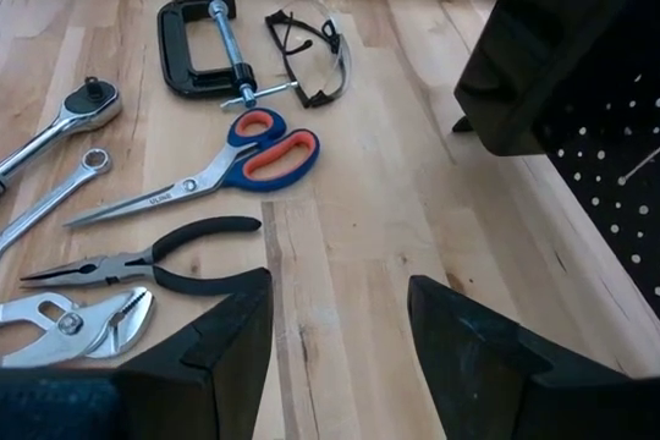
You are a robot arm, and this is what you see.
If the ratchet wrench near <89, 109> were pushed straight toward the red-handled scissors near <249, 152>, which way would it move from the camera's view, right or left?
Right
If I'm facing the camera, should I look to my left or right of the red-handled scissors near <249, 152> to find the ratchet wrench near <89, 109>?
Right
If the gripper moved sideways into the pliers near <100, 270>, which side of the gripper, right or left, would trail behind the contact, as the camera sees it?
Right
